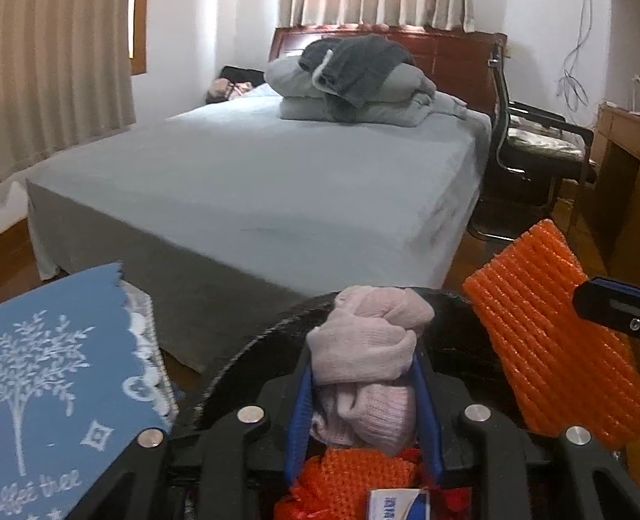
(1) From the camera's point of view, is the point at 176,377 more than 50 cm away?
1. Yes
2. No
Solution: 1. Yes
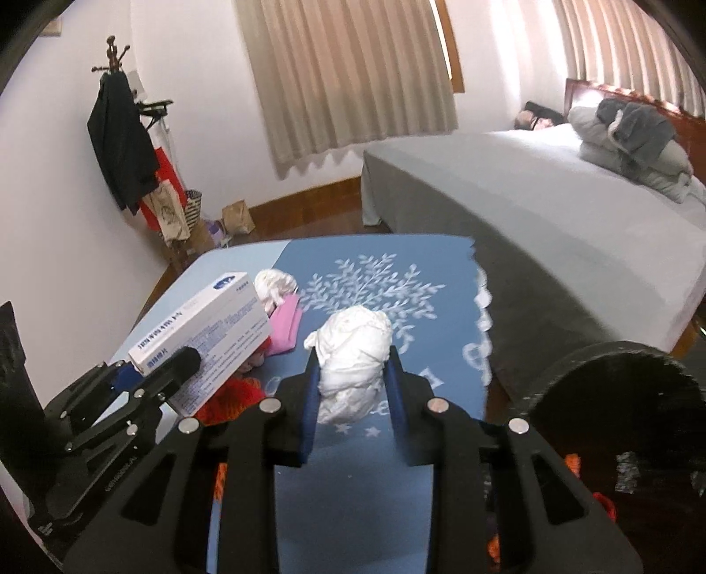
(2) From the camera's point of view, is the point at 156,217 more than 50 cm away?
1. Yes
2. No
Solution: 1. Yes
